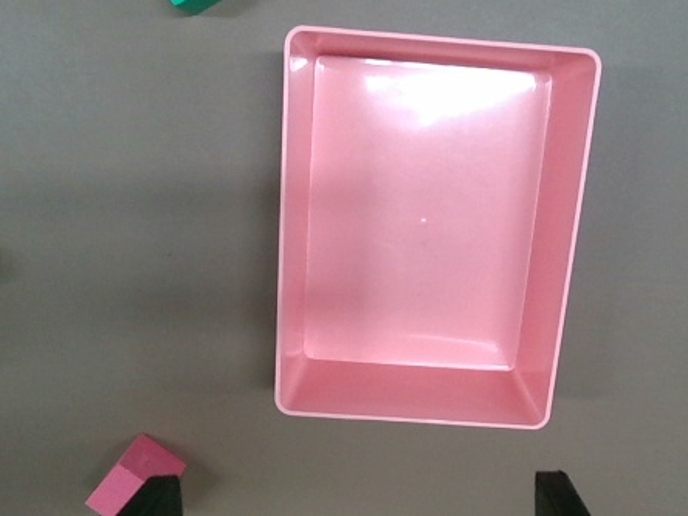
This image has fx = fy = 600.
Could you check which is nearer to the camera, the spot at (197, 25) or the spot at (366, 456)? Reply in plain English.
The spot at (197, 25) is closer.

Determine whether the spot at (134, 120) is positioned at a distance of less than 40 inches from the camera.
Yes.

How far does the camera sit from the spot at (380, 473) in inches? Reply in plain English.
The camera is 26 inches from the spot at (380, 473).

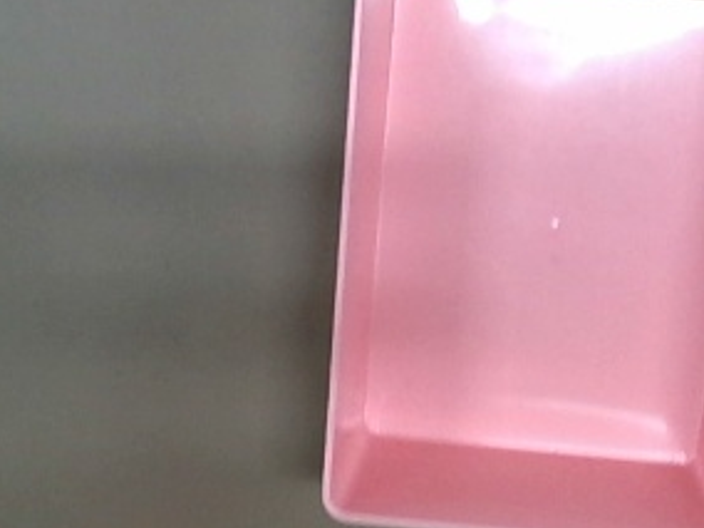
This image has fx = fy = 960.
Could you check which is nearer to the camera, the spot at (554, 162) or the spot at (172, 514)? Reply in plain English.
The spot at (554, 162) is closer.

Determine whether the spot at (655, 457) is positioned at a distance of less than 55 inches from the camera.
Yes.

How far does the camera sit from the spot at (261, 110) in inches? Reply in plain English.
The camera is 24 inches from the spot at (261, 110).

